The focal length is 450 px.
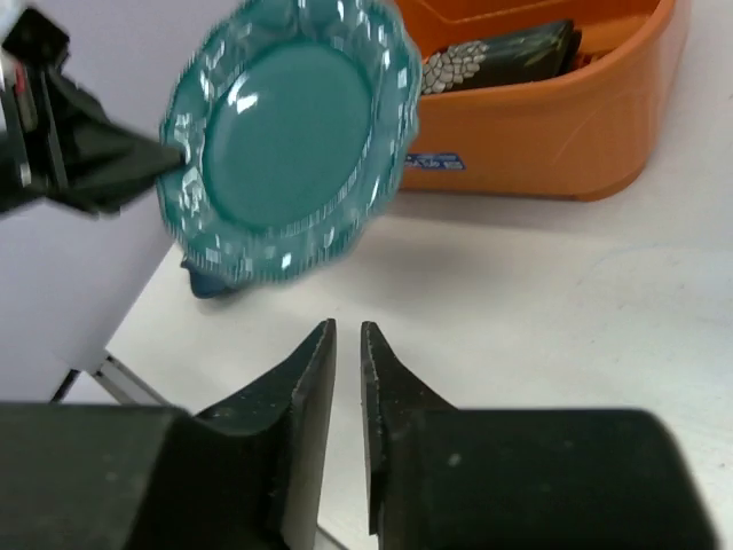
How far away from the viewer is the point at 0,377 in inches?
27.70

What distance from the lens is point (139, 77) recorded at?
0.767 metres

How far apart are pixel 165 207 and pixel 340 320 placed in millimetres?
260

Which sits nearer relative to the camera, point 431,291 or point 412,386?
point 412,386

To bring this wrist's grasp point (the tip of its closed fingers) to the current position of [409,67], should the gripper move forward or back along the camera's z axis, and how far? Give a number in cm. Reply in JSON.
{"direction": "forward", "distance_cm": 10.6}

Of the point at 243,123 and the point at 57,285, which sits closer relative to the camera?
the point at 243,123

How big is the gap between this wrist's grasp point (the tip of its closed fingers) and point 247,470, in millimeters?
99

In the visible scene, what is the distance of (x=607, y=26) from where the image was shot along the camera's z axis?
0.501 meters

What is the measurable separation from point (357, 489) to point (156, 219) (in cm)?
65.1

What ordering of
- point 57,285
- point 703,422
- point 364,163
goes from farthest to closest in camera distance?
1. point 57,285
2. point 703,422
3. point 364,163

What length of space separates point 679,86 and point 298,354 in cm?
51.7

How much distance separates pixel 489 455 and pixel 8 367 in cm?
90.0

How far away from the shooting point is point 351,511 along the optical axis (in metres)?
0.412

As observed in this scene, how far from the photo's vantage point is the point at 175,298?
737 millimetres

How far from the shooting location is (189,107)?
1.083 ft

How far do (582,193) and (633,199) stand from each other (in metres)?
0.048

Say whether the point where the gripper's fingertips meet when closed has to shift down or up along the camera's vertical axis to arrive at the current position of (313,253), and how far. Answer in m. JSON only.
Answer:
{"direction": "up", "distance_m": 0.033}

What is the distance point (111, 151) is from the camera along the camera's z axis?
1.039ft

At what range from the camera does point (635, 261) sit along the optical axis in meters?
0.386

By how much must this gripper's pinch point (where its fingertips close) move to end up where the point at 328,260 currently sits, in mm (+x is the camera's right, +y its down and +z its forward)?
(-16, -29, 109)

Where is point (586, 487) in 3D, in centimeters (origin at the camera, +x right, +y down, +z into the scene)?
(1.5, 1.4, 3.1)

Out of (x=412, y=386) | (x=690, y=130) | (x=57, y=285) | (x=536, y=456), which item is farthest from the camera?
(x=57, y=285)

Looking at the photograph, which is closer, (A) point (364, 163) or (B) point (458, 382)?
(A) point (364, 163)

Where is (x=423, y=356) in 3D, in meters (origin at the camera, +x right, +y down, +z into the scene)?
(0.056, 0.075, 0.450)

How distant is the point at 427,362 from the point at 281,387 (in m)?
0.368

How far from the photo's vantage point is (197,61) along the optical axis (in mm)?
326

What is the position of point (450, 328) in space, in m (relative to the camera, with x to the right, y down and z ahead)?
(0.084, 0.046, 0.450)
